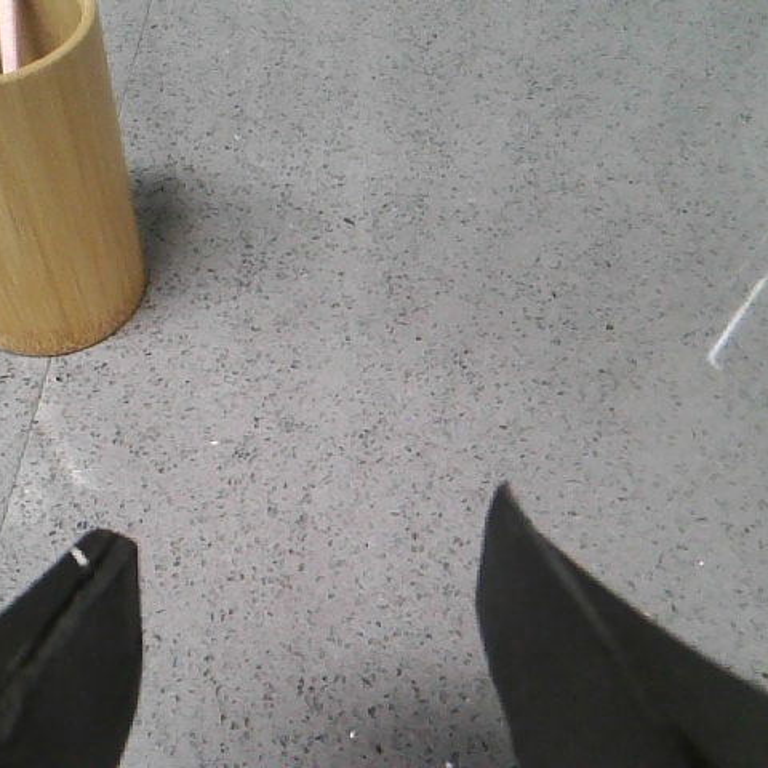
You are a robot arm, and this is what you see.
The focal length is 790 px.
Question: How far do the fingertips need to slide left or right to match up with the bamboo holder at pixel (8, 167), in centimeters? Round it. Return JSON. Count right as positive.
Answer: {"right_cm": -9}

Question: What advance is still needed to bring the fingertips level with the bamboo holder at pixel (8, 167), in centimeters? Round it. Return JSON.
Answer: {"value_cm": 16}

